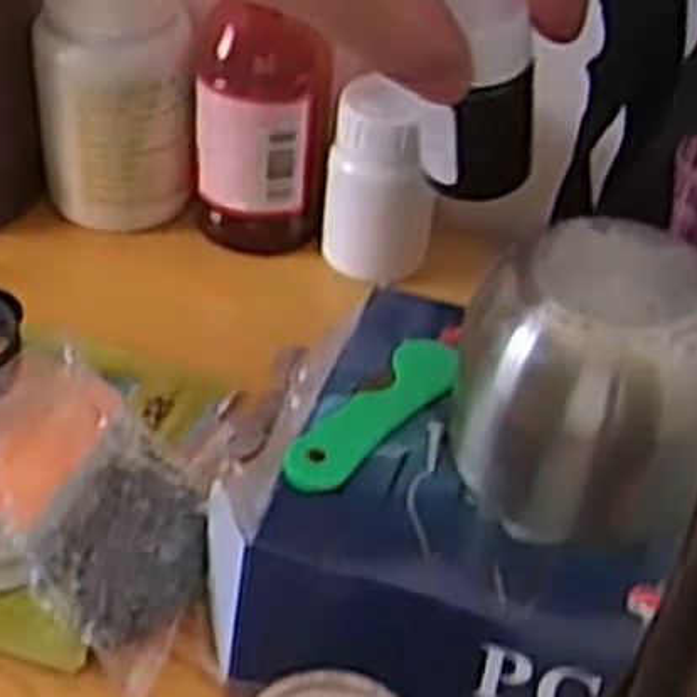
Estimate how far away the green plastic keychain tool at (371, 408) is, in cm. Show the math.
Edges: (293, 487), (449, 344)
True size across the line of sight ≈ 5.1 cm
Size in pixels = √((449 - 293)² + (487 - 344)²) = 212 px
Focal length ≈ 1320 px
Distance = focal length · true size / size in pixels = 1320 · 5.1 / 212 = 31.8 cm
